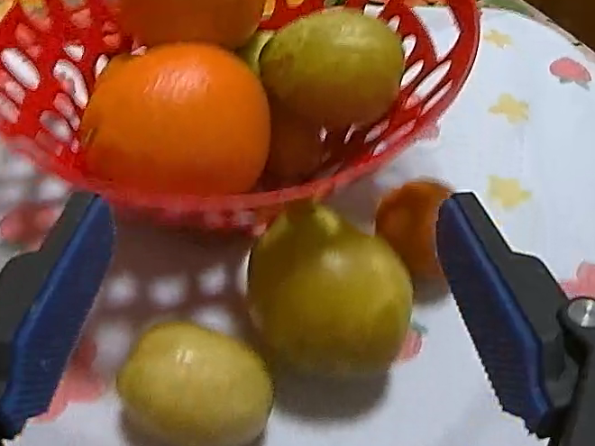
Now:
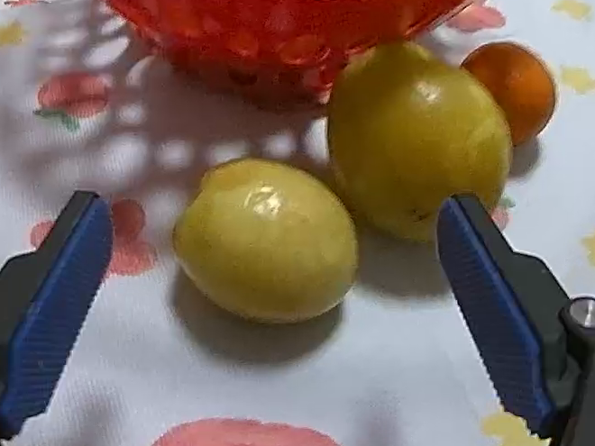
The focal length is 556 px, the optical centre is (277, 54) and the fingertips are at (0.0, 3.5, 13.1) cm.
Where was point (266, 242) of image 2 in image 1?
[187, 401]
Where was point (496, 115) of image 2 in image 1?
[398, 277]
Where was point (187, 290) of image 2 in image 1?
[130, 423]
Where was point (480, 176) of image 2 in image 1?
[375, 342]
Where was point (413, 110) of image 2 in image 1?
[317, 282]
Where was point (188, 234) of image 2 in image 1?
[126, 387]
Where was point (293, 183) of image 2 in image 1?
[212, 345]
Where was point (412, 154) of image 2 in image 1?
[314, 326]
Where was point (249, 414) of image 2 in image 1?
out of view
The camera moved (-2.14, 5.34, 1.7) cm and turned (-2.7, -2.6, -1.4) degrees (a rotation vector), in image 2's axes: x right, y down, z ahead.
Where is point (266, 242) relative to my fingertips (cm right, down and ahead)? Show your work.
In image 1: (187, 401)
Lens distortion: too large to triangulate
Estimated depth: about 14.1 cm
Right of the camera: about -0.3 cm
Down from the camera: about 5.0 cm
Offset = (right, down, depth) - fingertips = (-0.3, 5.0, 14.1) - (0.0, 3.5, 13.1) = (-0.3, 1.5, 1.0) cm
Between the fingers? maybe
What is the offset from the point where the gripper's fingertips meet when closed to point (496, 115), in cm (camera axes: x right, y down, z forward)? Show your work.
In image 1: (398, 277)
Lens distortion: too large to triangulate
Estimated depth: about 16.9 cm
Right of the camera: about 7.1 cm
Down from the camera: about 2.0 cm
Offset = (right, down, depth) - fingertips = (7.1, 2.0, 16.9) - (0.0, 3.5, 13.1) = (7.1, -1.5, 3.8) cm
Between the fingers? no
